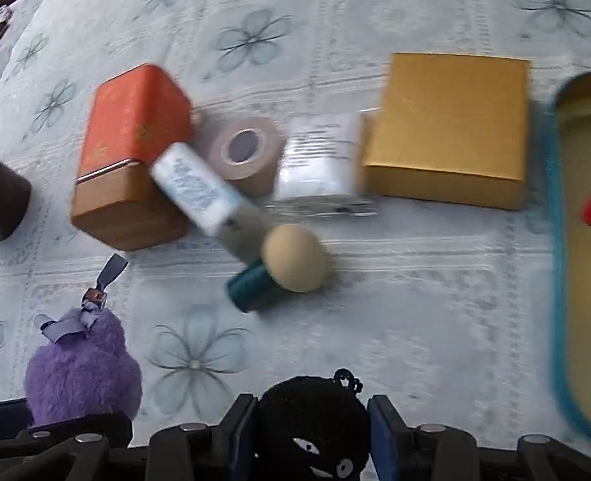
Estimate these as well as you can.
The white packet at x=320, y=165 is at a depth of eleven inches.
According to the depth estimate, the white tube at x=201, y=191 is eleven inches from the camera.
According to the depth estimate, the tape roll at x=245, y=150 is twelve inches from the camera.
